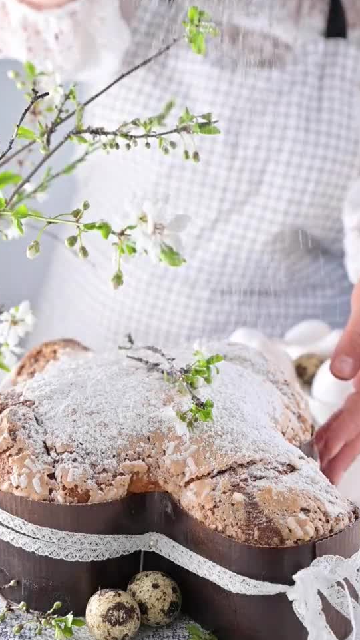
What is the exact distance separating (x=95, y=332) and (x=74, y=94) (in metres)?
0.83

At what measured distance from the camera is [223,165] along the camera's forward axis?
1.31 m

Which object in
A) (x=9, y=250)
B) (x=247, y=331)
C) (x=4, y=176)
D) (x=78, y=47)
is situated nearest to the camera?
(x=4, y=176)

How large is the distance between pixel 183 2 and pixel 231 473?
0.47 meters

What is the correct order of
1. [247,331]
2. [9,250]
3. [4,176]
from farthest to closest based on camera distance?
[9,250] > [247,331] > [4,176]

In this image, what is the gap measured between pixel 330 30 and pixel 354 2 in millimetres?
59

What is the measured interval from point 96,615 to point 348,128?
38.0 inches

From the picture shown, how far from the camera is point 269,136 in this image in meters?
1.30

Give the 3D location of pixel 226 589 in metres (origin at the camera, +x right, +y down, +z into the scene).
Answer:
(0.03, 0.19, 0.54)

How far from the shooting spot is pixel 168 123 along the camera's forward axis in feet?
4.12

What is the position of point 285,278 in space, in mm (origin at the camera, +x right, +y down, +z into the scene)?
(191, -74, 1352)

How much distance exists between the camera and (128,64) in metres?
1.28

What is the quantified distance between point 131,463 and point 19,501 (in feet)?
0.29

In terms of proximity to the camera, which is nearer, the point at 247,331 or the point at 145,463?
the point at 145,463

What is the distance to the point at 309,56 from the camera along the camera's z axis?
4.13ft

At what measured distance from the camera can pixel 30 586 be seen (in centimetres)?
59

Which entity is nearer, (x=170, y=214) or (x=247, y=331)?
(x=170, y=214)

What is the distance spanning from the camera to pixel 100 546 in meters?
0.58

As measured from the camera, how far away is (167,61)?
129 cm

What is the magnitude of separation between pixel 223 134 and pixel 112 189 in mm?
231

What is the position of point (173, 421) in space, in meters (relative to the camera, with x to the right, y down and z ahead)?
(-0.01, 0.08, 0.61)

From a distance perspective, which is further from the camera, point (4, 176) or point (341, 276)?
point (341, 276)

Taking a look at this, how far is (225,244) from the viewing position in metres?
1.33
